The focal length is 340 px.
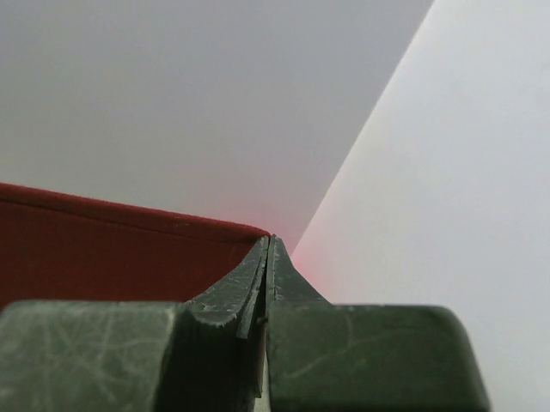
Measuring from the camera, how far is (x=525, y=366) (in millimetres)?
306

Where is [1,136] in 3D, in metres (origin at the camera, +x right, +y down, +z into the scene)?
(-0.531, -0.130, 0.632)

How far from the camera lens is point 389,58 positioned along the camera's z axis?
0.626 m

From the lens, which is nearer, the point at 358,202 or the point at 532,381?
the point at 532,381

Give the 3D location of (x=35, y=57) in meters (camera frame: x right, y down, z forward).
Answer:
(-0.412, -0.247, 0.559)

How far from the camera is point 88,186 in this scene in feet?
2.356

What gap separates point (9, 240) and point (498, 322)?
409mm

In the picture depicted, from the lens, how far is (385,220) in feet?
1.826

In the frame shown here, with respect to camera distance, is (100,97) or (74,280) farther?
(100,97)

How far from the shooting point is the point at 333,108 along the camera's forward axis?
671 millimetres

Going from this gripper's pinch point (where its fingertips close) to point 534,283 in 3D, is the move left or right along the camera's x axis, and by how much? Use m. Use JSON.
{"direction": "right", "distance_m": 0.245}

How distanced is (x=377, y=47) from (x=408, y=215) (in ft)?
1.053

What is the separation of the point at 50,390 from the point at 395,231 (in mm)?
532

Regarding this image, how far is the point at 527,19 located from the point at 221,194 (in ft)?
1.968

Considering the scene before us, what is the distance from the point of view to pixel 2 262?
172mm

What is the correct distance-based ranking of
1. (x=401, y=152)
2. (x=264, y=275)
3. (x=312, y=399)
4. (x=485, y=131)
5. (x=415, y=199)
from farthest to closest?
(x=401, y=152) > (x=415, y=199) > (x=485, y=131) > (x=264, y=275) > (x=312, y=399)

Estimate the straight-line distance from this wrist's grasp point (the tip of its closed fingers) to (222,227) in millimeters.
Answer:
35

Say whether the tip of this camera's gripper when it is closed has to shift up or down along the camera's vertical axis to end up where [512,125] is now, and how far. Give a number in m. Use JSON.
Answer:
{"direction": "up", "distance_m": 0.108}

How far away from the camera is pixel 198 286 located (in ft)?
0.583

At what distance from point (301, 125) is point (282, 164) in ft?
0.315

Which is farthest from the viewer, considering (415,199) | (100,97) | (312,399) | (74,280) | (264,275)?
(100,97)

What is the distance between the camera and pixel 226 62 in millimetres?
598

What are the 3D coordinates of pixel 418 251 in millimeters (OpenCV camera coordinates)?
(189, 65, 467)

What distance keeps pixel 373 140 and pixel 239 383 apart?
63.5 cm

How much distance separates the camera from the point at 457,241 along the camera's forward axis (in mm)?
409

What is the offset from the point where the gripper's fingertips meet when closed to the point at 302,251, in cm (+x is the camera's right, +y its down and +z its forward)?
(5.6, 10.0, 69.5)

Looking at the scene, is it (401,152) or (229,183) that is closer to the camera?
(401,152)
